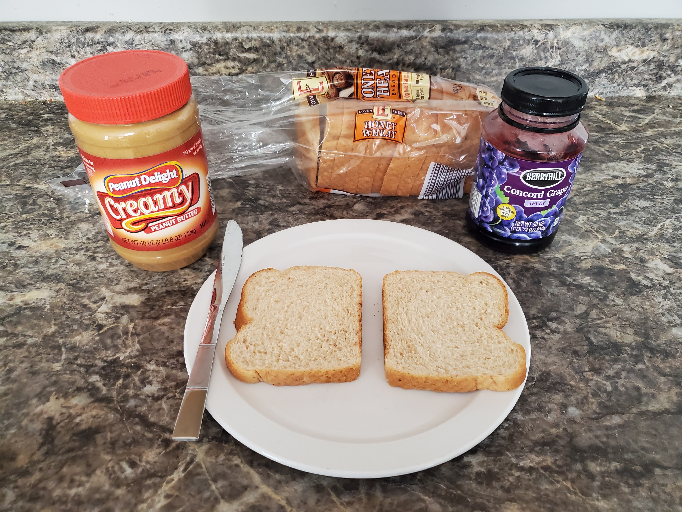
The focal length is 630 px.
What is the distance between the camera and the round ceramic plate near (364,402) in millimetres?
That's 468 mm.
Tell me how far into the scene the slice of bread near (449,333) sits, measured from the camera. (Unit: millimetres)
About 503 mm.
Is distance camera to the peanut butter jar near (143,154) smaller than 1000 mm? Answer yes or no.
yes
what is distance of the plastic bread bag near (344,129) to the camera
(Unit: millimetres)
About 631 mm.
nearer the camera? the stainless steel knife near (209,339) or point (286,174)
I'd say the stainless steel knife near (209,339).
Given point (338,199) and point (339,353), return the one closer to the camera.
Should be point (339,353).
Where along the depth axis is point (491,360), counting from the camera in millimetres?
It's about 472 mm away.
